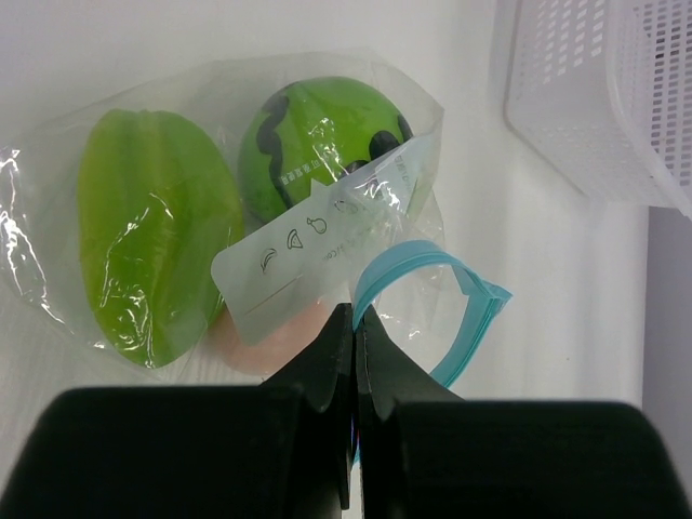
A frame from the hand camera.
Q1. What distance is the dark zigzag at (269,132) from the camera at?
A1. The camera is 17.8cm from the dark zigzag at (269,132).

Q2. what's the real distance the point at (296,242) to the dark zigzag at (269,132)
A2. Around 5.5cm, point to point.

Q3. Between the point at (185,108) and the zip-top bag at (324,233), what's closest to the camera?
A3. Looks like the zip-top bag at (324,233).

Q4. Tell me whether the point at (296,242) is closer to the camera than the point at (570,357).
A4. Yep.

